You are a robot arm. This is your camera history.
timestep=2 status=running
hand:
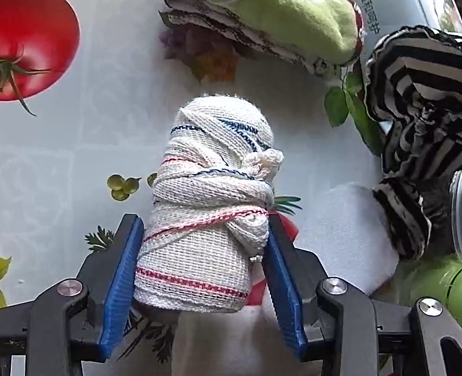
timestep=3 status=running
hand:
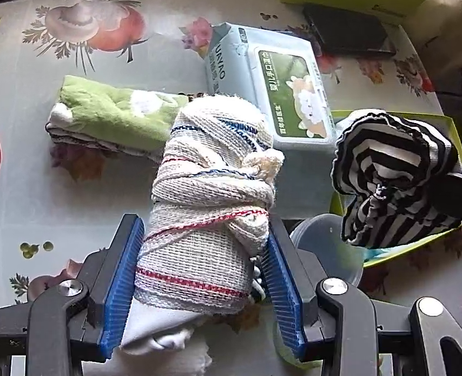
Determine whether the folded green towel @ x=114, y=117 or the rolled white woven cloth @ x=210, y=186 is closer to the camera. The nearer one is the rolled white woven cloth.
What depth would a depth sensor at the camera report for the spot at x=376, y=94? Approximately 410 mm.
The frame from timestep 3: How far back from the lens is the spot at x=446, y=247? Roughly 393 mm from the viewpoint.
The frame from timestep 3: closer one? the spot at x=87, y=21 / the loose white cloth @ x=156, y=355 The loose white cloth @ x=156, y=355 is the nearer one.
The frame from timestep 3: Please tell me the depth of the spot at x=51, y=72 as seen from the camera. Close to 249 mm.
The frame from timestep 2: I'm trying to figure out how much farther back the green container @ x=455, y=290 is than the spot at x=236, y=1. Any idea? by 38 mm
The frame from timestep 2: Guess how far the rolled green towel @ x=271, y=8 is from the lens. 145 mm.
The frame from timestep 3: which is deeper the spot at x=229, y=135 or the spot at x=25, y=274 It would be the spot at x=25, y=274.
